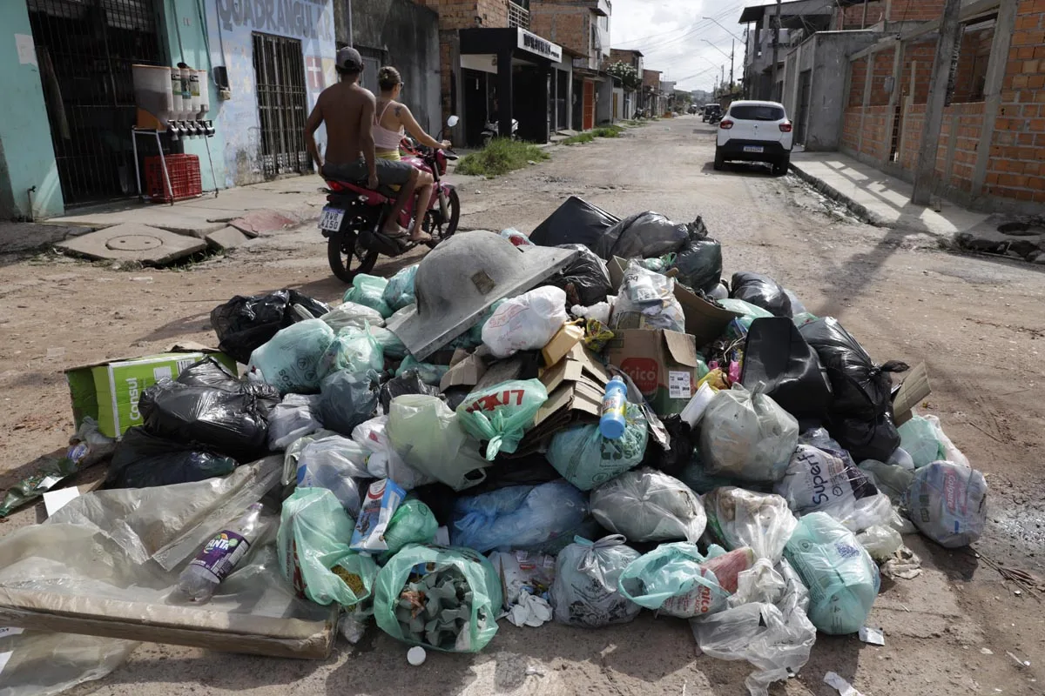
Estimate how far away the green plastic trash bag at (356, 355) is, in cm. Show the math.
Endpoints: (320, 361), (384, 361)
True size ≈ 30.4 cm
Size in pixels = 384 - 320 = 64 px
Focal length ≈ 730 px
Depth = focal length · true size / size in pixels = 730 · 30.4 / 64 = 346.8 cm
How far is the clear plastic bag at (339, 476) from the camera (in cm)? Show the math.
Endpoints: (297, 459), (362, 495)
True size ≈ 27.0 cm
Size in pixels = √((362 - 297)² + (495 - 459)²) = 74 px
Depth = focal length · true size / size in pixels = 730 · 27.0 / 74 = 266.4 cm
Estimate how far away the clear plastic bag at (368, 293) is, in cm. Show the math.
Endpoints: (345, 292), (393, 311)
True size ≈ 31.6 cm
Size in pixels = √((393 - 345)² + (311 - 292)²) = 52 px
Depth = focal length · true size / size in pixels = 730 · 31.6 / 52 = 443.6 cm
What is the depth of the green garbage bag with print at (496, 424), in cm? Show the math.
Endpoints: (461, 425), (547, 392)
True size ≈ 32.1 cm
Size in pixels = √((547 - 461)² + (425 - 392)²) = 92 px
Depth = focal length · true size / size in pixels = 730 · 32.1 / 92 = 254.7 cm
